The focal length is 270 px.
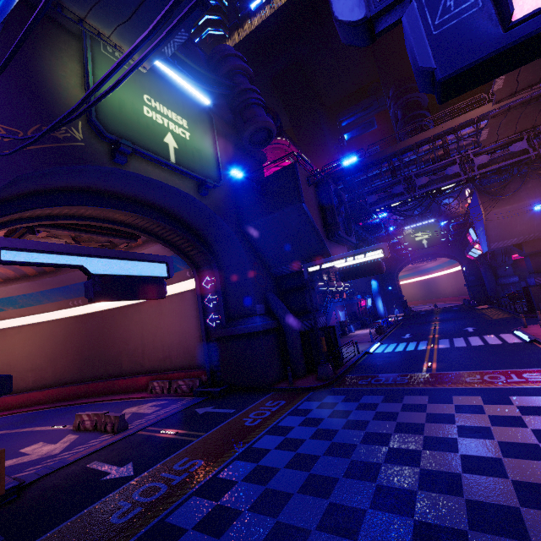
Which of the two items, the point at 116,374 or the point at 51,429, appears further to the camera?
the point at 116,374

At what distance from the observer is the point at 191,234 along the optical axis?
725 inches

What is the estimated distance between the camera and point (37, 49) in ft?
33.9

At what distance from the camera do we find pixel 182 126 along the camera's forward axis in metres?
15.3

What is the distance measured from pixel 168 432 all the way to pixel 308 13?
8616 cm

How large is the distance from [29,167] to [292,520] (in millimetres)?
12956

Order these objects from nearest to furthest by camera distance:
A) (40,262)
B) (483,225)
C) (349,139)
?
(40,262) → (483,225) → (349,139)

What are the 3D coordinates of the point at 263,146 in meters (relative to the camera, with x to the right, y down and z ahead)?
(-0.55, -9.46, 20.67)

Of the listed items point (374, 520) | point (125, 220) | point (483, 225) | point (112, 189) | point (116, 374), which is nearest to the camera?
point (374, 520)

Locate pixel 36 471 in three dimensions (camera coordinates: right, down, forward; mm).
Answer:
(-9241, 7938, 10695)

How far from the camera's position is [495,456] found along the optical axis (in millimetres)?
6938

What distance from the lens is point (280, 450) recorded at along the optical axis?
9.13m

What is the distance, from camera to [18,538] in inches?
275

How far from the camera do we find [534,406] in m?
9.19

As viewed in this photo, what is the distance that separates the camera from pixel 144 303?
961 inches

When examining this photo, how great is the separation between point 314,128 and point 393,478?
84986mm

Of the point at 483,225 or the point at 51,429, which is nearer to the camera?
the point at 51,429

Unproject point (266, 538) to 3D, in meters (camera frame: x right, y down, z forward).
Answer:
(-0.08, 5.57, 5.61)

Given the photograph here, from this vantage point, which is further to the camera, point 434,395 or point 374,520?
point 434,395

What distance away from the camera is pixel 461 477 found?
6.43 m

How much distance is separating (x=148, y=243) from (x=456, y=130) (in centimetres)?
2898

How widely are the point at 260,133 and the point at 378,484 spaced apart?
66.7 ft

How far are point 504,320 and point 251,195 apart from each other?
1135 inches
